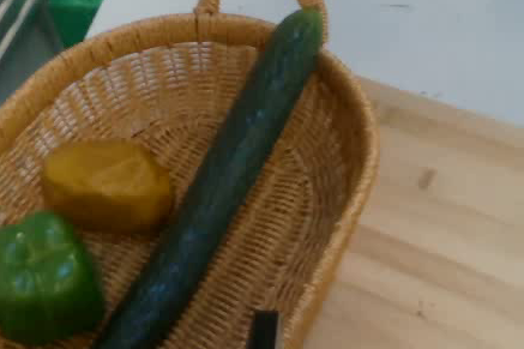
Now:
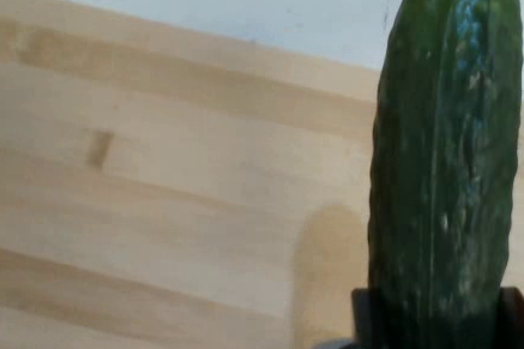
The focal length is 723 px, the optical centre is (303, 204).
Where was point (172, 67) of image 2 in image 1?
[475, 138]
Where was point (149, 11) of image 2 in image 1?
[460, 105]
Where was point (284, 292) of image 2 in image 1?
out of view
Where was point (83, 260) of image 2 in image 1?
[412, 240]
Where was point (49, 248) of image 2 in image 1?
[391, 230]
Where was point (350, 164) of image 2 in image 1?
out of view
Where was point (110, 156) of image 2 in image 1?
[432, 184]
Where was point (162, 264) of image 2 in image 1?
[462, 250]
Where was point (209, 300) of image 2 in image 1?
[492, 276]
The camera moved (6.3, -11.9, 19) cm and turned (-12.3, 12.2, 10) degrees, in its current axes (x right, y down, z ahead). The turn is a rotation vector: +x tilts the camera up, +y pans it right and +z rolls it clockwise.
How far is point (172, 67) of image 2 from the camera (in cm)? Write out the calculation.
In image 1: (475, 138)
Lens distortion: small
Without the rotation = (475, 138) rotated by (12.3, -12.2, -10) degrees = (294, -37)
Parallax in x = 294 - 172 = 122 px
Pixels from centre = 294 - 303 = -9 px
Depth = (focal length × move right - pixels from centre × move ahead) / parallax = (723 × 6.3 - (-9) × 19) / 122 = (4554.9 - (-171)) / 122 = 4725.9 / 122 = 38.7 cm
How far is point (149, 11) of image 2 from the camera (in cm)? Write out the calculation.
In image 1: (460, 105)
Lens distortion: small
Without the rotation = (460, 105) rotated by (12.3, -12.2, -10) degrees = (274, -70)
Parallax in x = 274 - 149 = 125 px
Pixels from centre = 274 - 303 = -29 px
Depth = (focal length × move right - pixels from centre × move ahead) / parallax = (723 × 6.3 - (-29) × 19) / 125 = (4554.9 - (-551)) / 125 = 5105.9 / 125 = 40.8 cm
